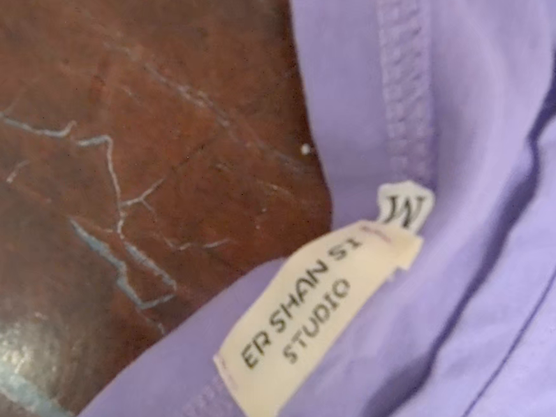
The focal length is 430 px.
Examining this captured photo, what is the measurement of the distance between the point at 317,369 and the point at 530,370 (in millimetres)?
46

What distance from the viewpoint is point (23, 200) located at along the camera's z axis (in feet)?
0.253

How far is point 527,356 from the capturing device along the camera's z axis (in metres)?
0.100

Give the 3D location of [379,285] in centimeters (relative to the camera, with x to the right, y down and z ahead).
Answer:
(2.0, 1.5, 9.1)

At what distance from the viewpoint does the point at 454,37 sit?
0.088 m

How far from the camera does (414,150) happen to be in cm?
9.1

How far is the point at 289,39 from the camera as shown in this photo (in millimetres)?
86

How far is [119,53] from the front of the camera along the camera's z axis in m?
0.078

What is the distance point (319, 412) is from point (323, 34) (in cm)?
7.3

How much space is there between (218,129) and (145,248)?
2.7 cm

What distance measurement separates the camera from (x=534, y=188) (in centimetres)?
9.6

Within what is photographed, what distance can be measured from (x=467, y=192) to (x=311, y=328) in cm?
3.8

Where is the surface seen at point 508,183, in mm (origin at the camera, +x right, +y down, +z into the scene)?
(44, -4, 95)

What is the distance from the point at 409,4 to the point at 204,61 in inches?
1.54

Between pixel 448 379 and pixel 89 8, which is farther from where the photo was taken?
pixel 448 379

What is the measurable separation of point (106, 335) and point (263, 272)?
3.6 cm

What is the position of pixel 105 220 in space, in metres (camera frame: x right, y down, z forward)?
(-0.035, 0.002, 0.082)

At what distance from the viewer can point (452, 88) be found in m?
0.089

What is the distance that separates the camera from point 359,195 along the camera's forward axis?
91mm
